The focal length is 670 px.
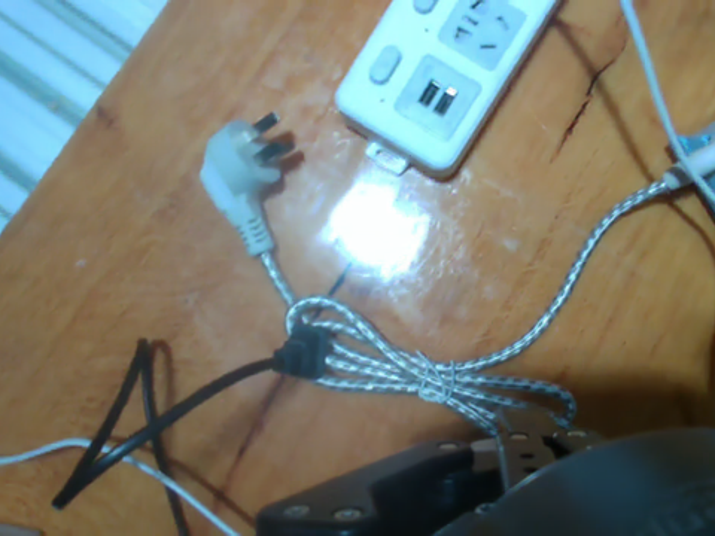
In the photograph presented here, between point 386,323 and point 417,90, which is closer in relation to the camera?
point 417,90

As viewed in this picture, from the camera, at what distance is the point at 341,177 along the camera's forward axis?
37.1cm

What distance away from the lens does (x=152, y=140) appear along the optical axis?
0.382 m

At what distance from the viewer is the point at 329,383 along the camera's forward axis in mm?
344

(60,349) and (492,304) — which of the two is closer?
(492,304)

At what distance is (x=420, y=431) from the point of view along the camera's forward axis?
0.359 meters

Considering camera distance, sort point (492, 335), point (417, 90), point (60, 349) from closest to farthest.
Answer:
point (417, 90)
point (492, 335)
point (60, 349)

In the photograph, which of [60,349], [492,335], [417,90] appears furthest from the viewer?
[60,349]

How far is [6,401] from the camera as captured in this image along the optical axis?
38.5 centimetres

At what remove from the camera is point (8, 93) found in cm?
39.4

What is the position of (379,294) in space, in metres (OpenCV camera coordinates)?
(0.012, 0.014, 0.366)

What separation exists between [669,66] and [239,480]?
323mm

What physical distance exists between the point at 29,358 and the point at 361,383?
7.32 inches

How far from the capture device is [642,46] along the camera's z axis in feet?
0.909

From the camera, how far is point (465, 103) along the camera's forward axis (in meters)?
0.334

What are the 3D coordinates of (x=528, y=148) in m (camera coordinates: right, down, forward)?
(0.093, -0.065, 0.361)

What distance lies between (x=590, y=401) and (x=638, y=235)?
0.092 m

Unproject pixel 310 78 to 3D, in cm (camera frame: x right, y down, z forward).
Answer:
(-2.6, -10.5, 37.5)

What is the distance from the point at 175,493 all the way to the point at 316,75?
239mm

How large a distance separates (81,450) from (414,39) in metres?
0.282

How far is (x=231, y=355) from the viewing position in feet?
1.223

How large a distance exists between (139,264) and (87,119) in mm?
86

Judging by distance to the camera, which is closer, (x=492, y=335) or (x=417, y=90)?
(x=417, y=90)
